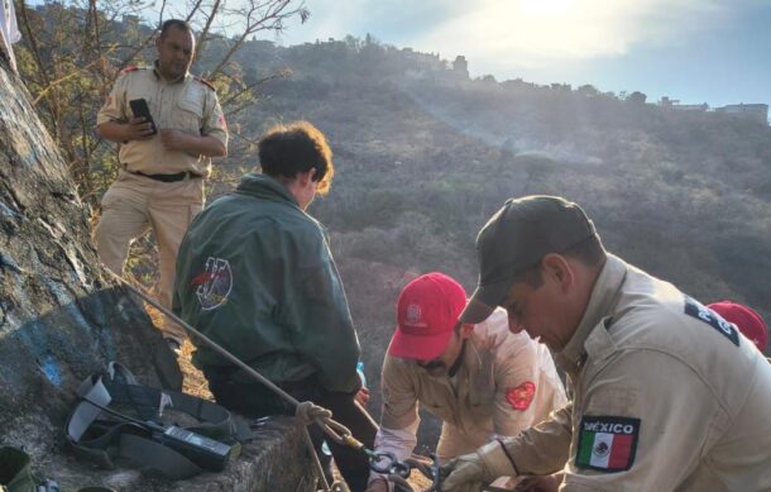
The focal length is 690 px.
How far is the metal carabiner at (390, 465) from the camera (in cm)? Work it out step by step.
Edges: (369, 463), (411, 469)
Real span ≈ 13.5 cm
Apparent span = √((411 − 369)² + (469 − 463)²) = 42 px
Distance = focal length × real span ÷ apparent span = 690 × 13.5 ÷ 42 = 221.8 cm
